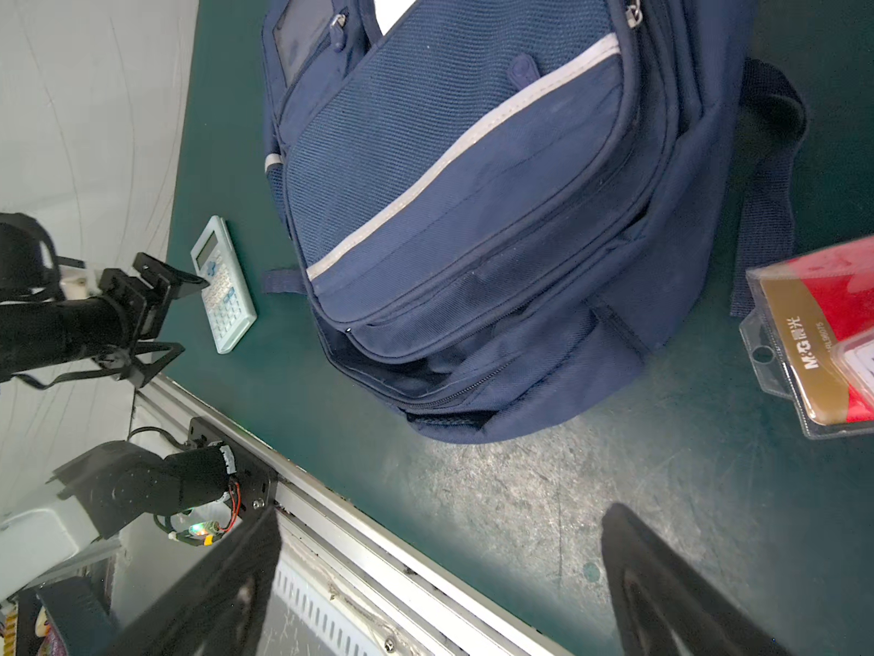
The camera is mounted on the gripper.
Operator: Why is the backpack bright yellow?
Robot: The backpack isn't yellow; it is navy blue with a pale stripe.
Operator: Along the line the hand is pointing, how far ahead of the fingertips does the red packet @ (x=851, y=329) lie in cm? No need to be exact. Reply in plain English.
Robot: Around 9 cm to go.
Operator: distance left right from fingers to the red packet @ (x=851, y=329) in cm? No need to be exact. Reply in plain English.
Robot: Best guess: 21 cm right.
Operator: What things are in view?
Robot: A backpack, a calculator, a red and gold package in clear plastic, and parts of a robot arm with a gripper are on or around a dark green table.
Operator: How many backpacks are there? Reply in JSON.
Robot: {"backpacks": 1}
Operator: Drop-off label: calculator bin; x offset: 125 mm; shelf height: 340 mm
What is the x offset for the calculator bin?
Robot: The x offset for the calculator bin is 125 mm.
